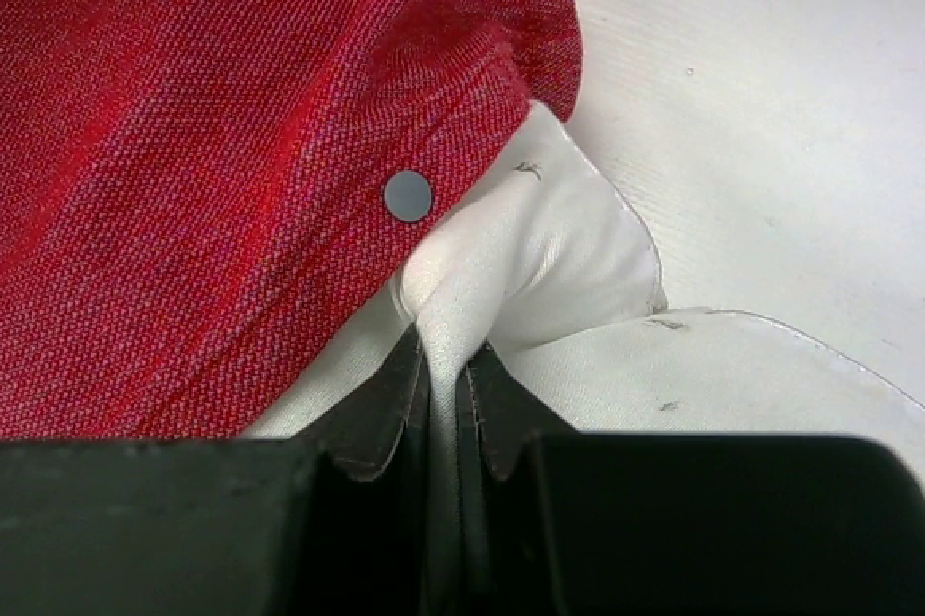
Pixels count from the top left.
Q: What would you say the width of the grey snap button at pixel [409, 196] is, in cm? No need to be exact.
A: About 1 cm across.
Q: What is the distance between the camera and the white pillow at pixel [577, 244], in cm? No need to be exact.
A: Its depth is about 15 cm.
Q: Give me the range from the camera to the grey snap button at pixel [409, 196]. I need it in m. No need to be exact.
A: 0.14 m, roughly.
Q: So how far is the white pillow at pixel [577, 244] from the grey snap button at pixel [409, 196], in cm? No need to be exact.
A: I get 4 cm.
